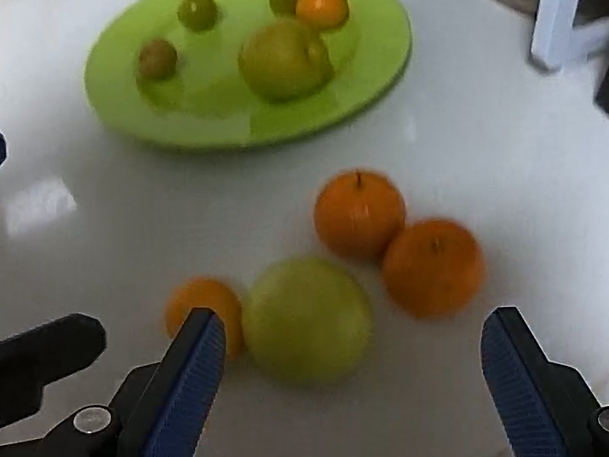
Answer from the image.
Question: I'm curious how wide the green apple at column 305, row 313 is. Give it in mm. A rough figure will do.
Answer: 46

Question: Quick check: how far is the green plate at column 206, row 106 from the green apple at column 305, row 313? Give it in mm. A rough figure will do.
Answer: 173

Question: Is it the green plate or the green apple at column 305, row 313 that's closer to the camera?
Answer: green apple

